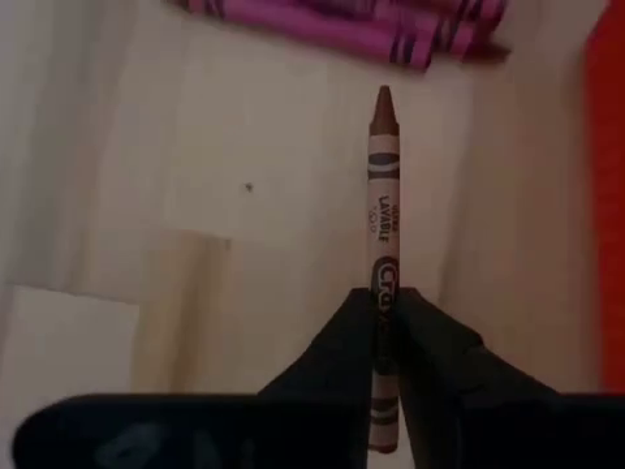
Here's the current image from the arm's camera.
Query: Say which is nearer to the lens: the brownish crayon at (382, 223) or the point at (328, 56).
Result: brownish crayon at (382, 223)
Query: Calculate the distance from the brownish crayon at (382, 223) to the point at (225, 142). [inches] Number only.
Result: 2.5
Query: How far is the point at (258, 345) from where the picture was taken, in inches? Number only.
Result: 5.3
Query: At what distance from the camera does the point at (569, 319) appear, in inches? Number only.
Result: 4.9
